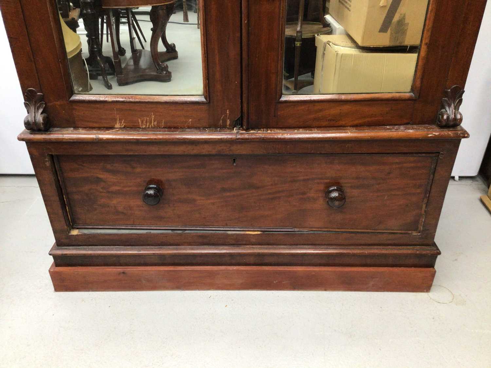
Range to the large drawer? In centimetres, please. Roughly 198 cm from the viewpoint.
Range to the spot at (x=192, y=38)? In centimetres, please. Roughly 176 cm from the viewpoint.
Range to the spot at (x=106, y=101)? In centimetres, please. Roughly 183 cm from the viewpoint.
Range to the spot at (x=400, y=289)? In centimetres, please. Roughly 211 cm from the viewpoint.
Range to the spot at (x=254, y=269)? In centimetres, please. Roughly 209 cm from the viewpoint.
